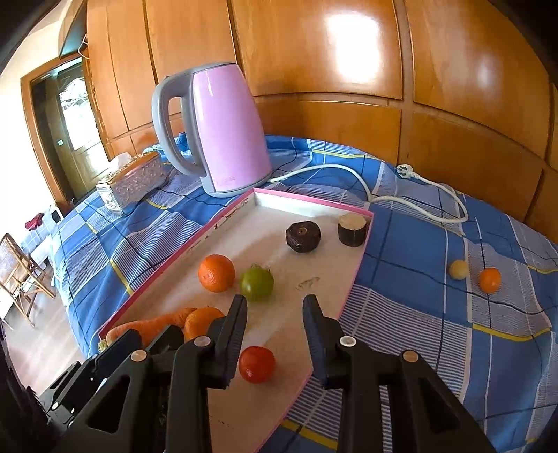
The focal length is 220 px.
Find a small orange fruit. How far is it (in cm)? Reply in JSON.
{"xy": [216, 273], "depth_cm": 20.2}
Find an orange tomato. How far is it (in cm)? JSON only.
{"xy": [256, 362], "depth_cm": 14.0}
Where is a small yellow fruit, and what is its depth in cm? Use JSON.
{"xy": [458, 269], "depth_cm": 18.9}
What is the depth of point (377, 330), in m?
0.171
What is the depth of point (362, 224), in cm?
23.4
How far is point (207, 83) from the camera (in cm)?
24.9
